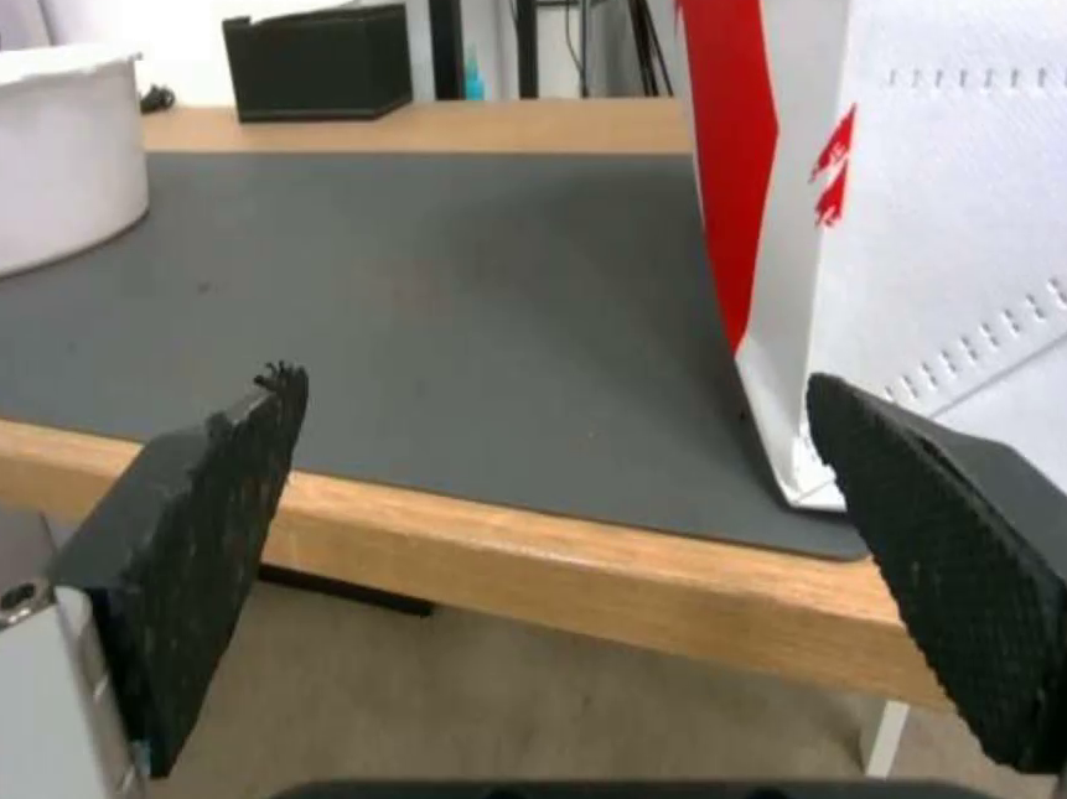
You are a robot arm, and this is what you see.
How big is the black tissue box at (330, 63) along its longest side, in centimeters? 23.0
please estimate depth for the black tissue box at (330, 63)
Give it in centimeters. 75.1
